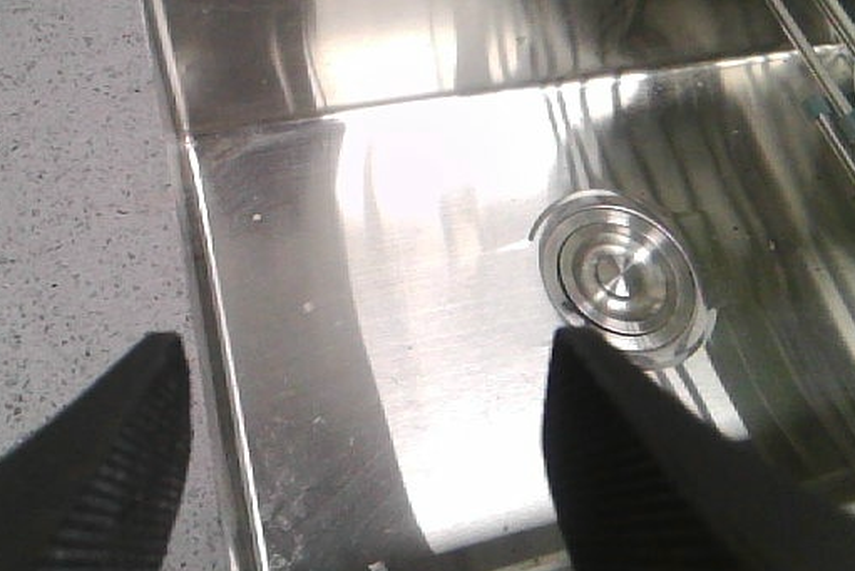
Give the position of the drain in the camera frame (x right, y down, z forward), in meters. (0.178, 0.069, 0.587)
